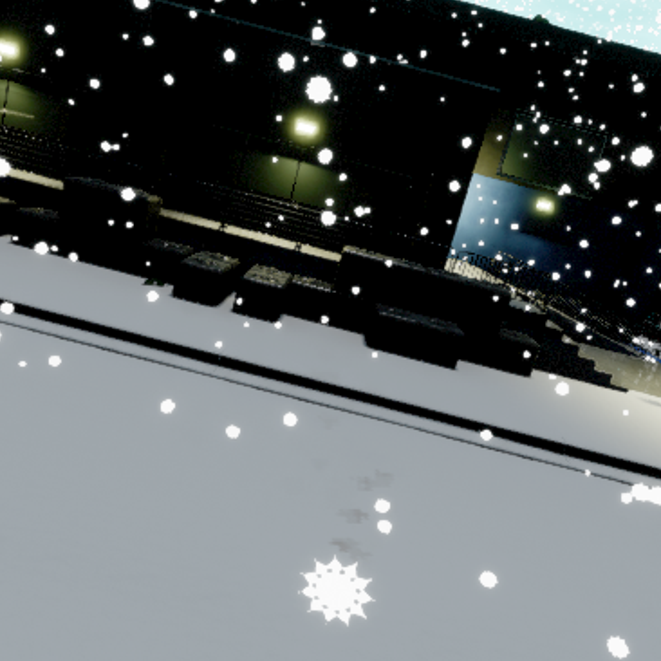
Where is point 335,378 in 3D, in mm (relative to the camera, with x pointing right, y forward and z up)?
(75, 9927, -794)

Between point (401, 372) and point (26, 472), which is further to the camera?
point (401, 372)

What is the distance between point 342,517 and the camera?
21.2 ft

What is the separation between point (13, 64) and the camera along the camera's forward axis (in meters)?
14.8

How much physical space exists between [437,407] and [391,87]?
29.3 ft

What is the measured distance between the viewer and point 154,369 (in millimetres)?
9084

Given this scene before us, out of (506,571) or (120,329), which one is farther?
(120,329)

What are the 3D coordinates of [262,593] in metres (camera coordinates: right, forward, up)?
(-0.58, 5.05, -2.22)

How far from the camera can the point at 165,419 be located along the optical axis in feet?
24.9

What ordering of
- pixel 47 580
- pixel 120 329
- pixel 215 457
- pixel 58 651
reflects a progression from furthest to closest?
1. pixel 120 329
2. pixel 215 457
3. pixel 47 580
4. pixel 58 651

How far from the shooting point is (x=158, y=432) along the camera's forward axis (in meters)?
7.20

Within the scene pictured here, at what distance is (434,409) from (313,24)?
17748mm

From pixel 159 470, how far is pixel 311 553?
1.92 m

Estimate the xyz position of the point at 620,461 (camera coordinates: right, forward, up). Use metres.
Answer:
(4.88, 9.89, -2.18)

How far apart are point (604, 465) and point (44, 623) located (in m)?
8.77

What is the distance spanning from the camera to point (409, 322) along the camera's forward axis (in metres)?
12.3

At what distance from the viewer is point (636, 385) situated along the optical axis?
16387mm

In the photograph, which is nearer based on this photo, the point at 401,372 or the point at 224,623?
the point at 224,623

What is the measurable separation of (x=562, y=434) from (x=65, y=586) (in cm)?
837

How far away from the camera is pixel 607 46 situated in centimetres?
2075

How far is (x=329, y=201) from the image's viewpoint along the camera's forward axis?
27.2 ft

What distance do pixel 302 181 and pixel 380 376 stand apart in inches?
273

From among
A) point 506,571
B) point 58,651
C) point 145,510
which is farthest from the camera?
point 506,571
